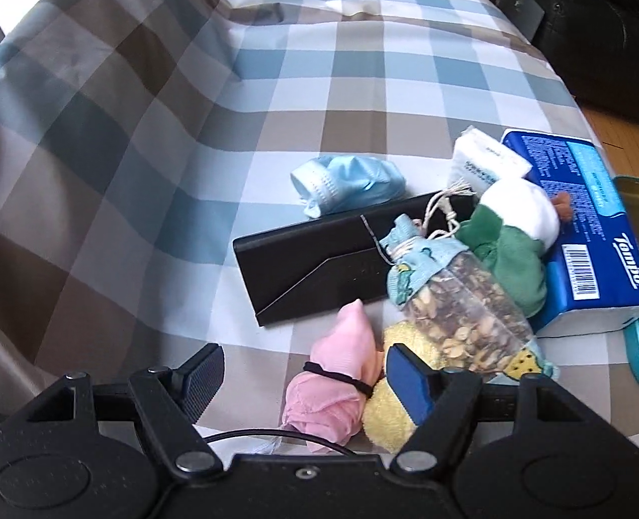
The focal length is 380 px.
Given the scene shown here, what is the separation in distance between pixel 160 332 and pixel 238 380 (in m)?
0.068

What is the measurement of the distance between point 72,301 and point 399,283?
0.634 feet

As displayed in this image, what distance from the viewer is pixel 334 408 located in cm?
19.4

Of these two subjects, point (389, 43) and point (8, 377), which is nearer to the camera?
point (8, 377)

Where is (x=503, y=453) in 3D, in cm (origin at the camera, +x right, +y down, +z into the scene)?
(3.5, 3.6, 5.7)

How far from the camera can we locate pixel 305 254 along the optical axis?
0.764 feet

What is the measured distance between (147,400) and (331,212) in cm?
18.1

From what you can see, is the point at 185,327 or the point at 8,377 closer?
the point at 8,377

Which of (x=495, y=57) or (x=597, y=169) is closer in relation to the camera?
(x=597, y=169)

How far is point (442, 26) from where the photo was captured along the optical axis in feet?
1.401

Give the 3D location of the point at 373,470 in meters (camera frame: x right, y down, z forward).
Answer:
(0.010, 0.037, 0.059)

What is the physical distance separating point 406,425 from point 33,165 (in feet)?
0.869

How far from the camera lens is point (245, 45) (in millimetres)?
424

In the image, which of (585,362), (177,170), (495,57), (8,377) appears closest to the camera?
(8,377)

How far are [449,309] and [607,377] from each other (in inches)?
6.77

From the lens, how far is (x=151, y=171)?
0.896 feet

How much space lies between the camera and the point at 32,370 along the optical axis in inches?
6.02

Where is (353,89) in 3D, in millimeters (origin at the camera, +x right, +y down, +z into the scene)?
(38, -183, 374)

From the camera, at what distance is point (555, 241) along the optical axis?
190 mm

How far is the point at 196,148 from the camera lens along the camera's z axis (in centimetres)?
32.8

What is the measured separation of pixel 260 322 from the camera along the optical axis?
0.248 m

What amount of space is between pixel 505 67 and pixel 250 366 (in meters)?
0.453

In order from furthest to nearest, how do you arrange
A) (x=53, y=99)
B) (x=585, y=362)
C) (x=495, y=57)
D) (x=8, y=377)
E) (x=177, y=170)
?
(x=495, y=57)
(x=177, y=170)
(x=585, y=362)
(x=53, y=99)
(x=8, y=377)
